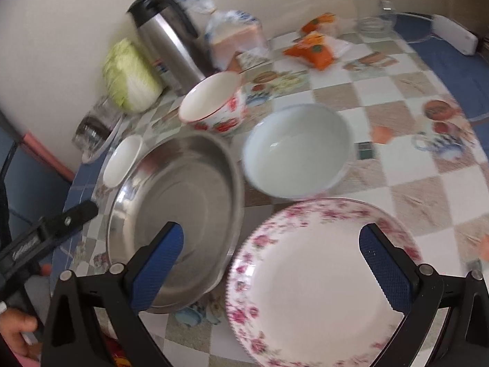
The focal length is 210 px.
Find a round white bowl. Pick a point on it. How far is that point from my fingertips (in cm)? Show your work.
Where the fingertips would meet: pixel (271, 219), depth: about 12.9 cm
Round white bowl: pixel (296, 149), depth: about 24.7 cm
Forward = object depth - fingertip depth = 24.7 - 12.9 = 11.8 cm
Right of the fingertips: about 3.0 cm
Down from the fingertips: about -5.0 cm
Total distance = sqrt(forward^2 + right^2 + down^2) = sqrt(11.8^2 + 3.0^2 + (-5.0)^2) = 13.2 cm
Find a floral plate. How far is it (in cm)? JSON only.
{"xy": [317, 280], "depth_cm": 17.5}
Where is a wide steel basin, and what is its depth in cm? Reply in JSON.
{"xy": [183, 194], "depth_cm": 26.2}
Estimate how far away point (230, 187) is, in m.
0.225
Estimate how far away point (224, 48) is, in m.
0.366
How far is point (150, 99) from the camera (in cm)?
48.9
